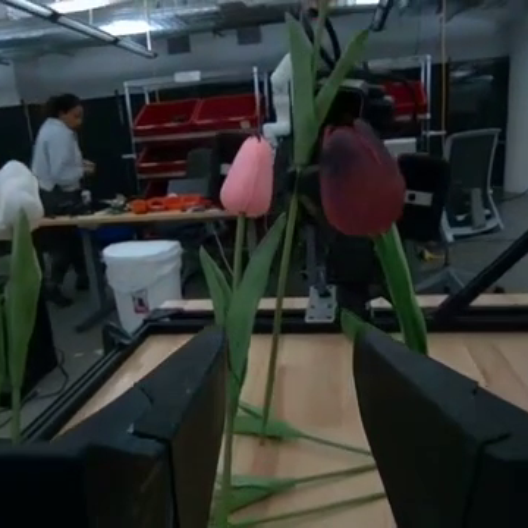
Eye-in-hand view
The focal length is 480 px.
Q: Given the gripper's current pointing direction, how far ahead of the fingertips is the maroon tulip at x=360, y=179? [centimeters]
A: Approx. 8.3 centimeters
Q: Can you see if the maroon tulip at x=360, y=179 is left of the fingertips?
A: No
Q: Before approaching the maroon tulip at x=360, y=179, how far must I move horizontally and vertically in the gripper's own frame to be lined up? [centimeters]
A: 3.0 centimeters to the right, 2.6 centimeters up
